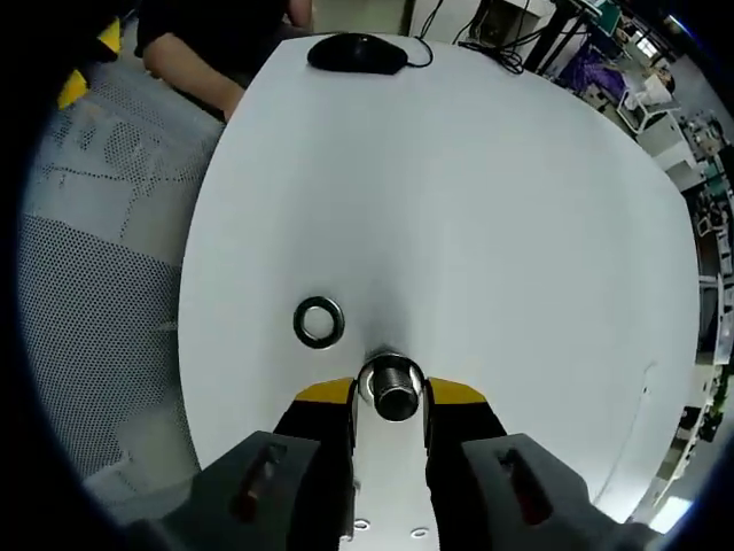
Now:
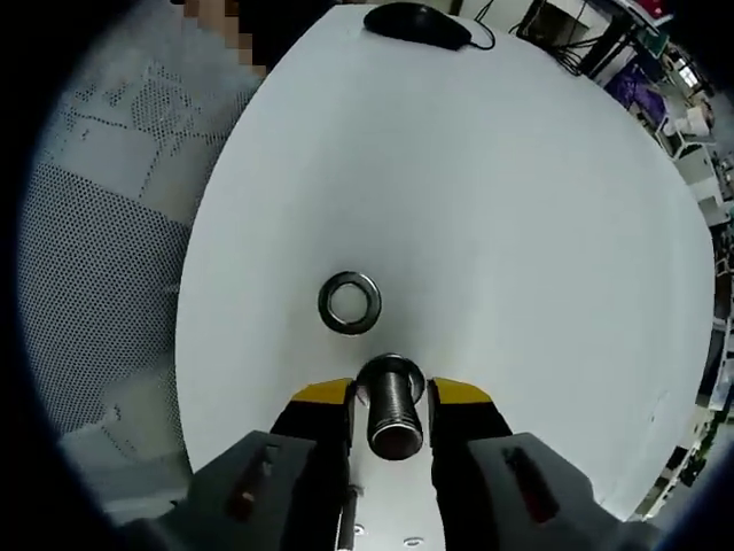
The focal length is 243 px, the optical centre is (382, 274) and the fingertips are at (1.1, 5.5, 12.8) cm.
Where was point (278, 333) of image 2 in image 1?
[265, 352]
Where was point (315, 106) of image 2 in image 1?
[274, 145]
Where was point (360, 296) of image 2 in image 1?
[327, 315]
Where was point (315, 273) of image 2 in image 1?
[290, 297]
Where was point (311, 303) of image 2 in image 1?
[288, 324]
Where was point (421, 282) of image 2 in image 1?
[390, 293]
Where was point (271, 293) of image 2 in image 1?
[255, 319]
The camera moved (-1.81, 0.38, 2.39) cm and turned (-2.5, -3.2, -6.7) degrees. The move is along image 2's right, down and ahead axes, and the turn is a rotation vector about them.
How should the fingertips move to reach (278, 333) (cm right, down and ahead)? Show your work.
In image 1: (265, 352)
Lens distortion: too large to triangulate
Estimated depth ≈ 13.7 cm
Right of the camera ≈ -6.4 cm
Down from the camera ≈ 3.7 cm
Offset = (right, down, depth) - fingertips = (-6.4, 3.7, 13.7) - (1.1, 5.5, 12.8) = (-7.5, -1.8, 0.9) cm
Would the fingertips close on that exact spot? no
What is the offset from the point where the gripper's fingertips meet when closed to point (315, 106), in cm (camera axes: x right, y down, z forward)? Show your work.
In image 1: (274, 145)
Lens distortion: too large to triangulate
Estimated depth ≈ 15.1 cm
Right of the camera ≈ -5.2 cm
Down from the camera ≈ -13.1 cm
Offset = (right, down, depth) - fingertips = (-5.2, -13.1, 15.1) - (1.1, 5.5, 12.8) = (-6.3, -18.6, 2.3) cm
Would the fingertips close on that exact spot? no
